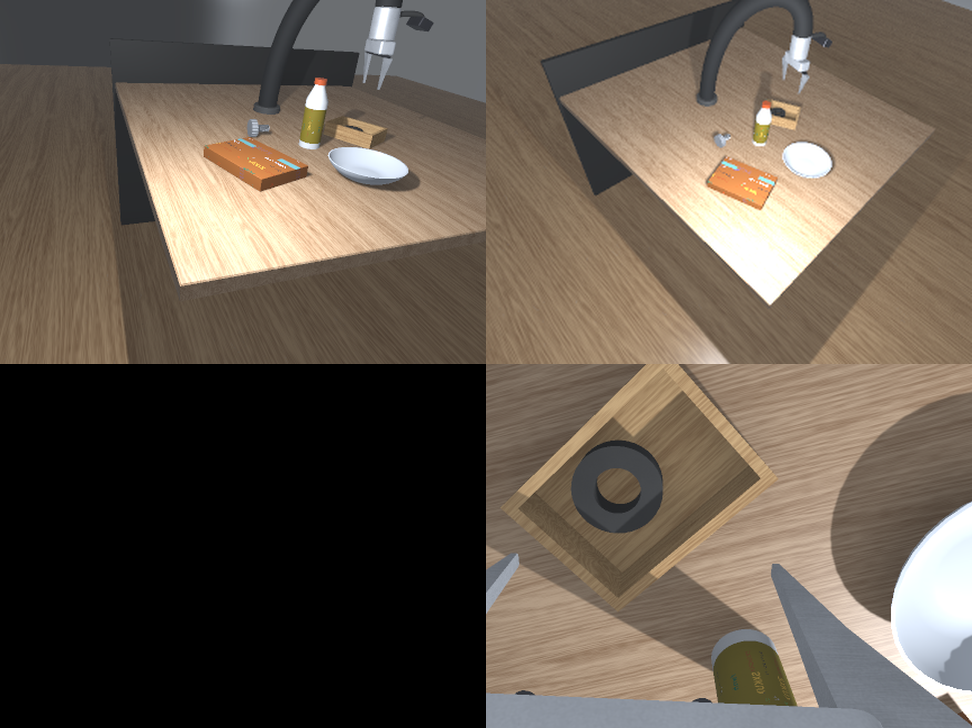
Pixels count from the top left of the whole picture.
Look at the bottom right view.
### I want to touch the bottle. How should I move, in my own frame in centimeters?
6.5 cm right, then 14.1 cm down, then 10.4 cm forward

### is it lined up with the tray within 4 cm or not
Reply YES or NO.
YES

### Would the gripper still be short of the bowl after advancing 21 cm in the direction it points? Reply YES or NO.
NO

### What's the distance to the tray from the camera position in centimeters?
31.0 cm

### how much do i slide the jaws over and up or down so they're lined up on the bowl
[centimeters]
24.1 cm right, then 11.1 cm down

